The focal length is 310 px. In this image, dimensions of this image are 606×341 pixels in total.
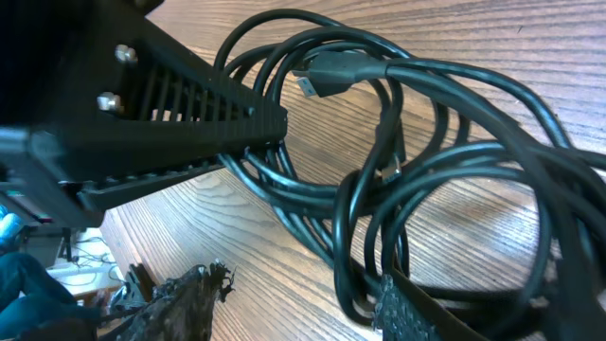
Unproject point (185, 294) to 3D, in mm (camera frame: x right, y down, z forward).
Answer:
(-27, 29, 72)

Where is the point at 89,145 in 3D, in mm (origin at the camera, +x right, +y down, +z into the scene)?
(-60, -7, 86)

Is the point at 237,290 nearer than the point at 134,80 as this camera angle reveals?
No

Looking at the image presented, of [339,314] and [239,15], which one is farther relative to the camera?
[239,15]

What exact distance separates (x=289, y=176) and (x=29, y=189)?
85 millimetres

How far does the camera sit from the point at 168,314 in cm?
6.4

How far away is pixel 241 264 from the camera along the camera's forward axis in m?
0.353

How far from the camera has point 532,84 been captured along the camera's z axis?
20.3 cm

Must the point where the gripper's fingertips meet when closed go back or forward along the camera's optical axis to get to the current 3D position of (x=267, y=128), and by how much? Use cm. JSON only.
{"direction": "forward", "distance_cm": 2.7}

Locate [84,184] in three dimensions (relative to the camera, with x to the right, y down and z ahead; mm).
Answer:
(-72, 5, 102)

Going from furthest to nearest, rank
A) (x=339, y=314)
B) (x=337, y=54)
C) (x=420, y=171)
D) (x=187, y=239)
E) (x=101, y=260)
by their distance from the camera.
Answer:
(x=101, y=260) > (x=187, y=239) > (x=339, y=314) > (x=337, y=54) > (x=420, y=171)

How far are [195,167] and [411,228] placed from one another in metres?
0.181

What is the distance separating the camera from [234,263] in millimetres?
361

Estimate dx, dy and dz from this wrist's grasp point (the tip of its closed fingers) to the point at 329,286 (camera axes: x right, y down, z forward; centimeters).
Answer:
(2.6, 7.1, 18.1)

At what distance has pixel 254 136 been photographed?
117mm

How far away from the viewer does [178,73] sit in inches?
4.61

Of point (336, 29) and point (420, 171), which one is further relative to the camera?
point (336, 29)

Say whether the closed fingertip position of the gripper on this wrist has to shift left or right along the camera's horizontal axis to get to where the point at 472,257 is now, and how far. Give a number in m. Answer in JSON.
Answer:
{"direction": "right", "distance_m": 0.118}

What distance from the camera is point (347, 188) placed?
0.343ft

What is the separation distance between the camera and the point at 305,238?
0.116 metres

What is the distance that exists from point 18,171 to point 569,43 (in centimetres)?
28.7

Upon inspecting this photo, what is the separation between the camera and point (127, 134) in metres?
0.092

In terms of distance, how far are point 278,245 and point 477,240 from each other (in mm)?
186

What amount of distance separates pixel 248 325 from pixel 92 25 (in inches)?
12.45

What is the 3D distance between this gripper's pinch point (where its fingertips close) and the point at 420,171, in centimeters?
5.5

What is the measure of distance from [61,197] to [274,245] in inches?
9.46

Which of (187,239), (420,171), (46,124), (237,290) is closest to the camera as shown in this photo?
(46,124)
